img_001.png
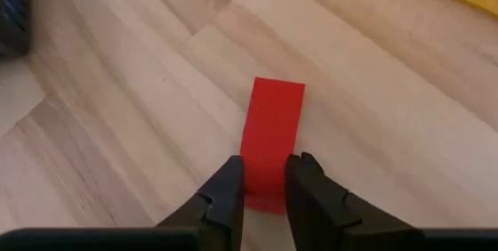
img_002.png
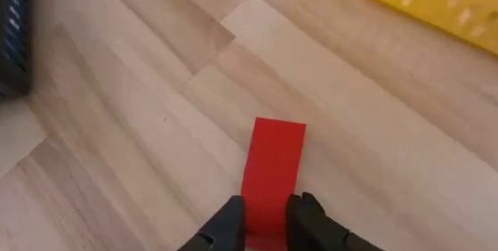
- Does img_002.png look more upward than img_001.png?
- yes
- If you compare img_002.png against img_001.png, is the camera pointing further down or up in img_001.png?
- down
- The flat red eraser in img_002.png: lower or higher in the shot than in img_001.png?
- lower
